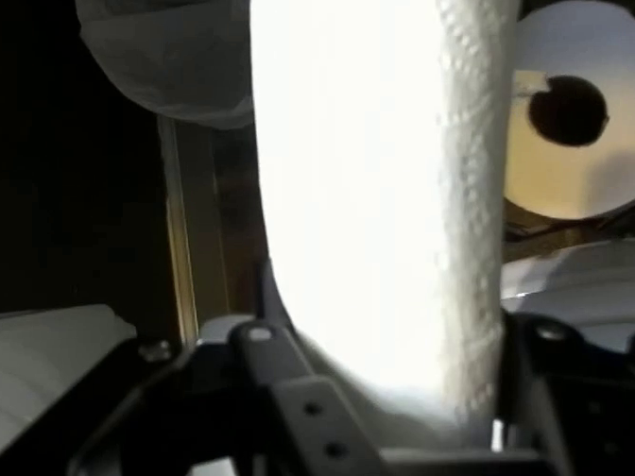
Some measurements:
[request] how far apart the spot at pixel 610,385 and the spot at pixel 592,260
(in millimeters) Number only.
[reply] 281
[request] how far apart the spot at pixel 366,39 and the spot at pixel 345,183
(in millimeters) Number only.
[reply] 27
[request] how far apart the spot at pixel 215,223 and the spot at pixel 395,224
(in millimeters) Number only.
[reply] 805
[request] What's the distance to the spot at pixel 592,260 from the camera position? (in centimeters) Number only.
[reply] 37.6
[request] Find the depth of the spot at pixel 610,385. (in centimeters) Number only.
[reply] 11.2
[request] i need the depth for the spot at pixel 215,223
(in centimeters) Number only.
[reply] 92.3
